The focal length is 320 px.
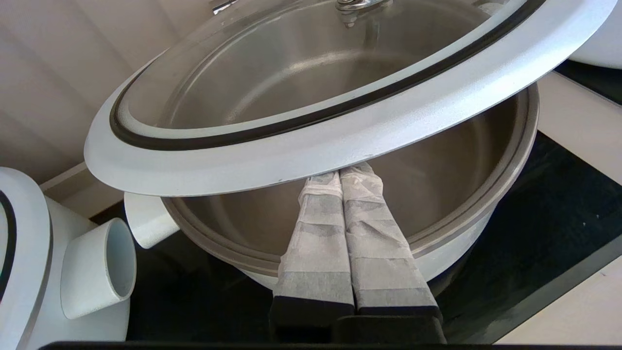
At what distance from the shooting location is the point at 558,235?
287 millimetres

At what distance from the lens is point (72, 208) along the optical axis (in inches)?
17.36

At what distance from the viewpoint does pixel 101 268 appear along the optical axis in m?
0.250

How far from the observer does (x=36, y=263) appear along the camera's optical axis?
0.234 m

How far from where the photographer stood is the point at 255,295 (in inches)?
12.05

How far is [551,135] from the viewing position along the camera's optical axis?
341 mm

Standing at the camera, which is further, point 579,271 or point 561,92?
point 561,92

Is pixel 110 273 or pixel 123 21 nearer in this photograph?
pixel 110 273

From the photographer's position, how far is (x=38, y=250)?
24.1cm

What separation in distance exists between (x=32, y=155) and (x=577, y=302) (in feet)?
2.115

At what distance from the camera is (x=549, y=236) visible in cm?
28.9

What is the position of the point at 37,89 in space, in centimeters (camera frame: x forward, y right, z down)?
(38.5, -34.0, -10.8)

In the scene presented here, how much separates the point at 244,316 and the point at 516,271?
9.90 inches

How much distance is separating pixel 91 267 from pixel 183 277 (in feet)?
0.329

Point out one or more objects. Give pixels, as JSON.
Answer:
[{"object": "lid", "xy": [311, 145]}]

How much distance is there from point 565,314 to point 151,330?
1.219ft

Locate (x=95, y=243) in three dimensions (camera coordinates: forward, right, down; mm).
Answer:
(264, -184, 56)

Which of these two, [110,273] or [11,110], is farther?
[11,110]
